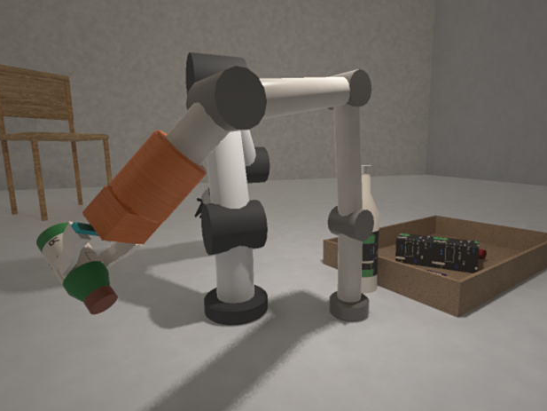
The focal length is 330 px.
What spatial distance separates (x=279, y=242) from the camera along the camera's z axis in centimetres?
122.5

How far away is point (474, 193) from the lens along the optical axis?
241.9 cm

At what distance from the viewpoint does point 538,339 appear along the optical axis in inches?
22.79

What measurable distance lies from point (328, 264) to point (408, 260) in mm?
235

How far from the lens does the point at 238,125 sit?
13.02 inches

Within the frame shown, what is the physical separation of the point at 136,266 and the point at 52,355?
0.441m

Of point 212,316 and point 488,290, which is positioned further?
point 488,290

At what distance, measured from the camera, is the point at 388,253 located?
1065 mm

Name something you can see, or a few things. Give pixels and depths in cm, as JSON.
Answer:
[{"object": "bottle", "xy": [82, 274], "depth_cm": 34.4}, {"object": "box", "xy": [438, 252], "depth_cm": 91.6}]

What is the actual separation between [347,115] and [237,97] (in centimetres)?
31.9

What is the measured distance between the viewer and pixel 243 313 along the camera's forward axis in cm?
64.2

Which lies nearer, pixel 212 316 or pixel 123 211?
pixel 123 211

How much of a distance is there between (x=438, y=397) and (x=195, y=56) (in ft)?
2.324

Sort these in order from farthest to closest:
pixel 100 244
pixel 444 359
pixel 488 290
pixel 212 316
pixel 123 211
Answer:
pixel 100 244 → pixel 488 290 → pixel 212 316 → pixel 444 359 → pixel 123 211

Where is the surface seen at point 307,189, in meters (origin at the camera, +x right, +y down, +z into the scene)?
(0.299, -0.142, 2.900)

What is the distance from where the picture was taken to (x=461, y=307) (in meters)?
0.662

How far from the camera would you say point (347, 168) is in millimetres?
610

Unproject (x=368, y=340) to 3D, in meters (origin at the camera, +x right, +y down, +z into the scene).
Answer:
(0.171, 0.243, 0.586)
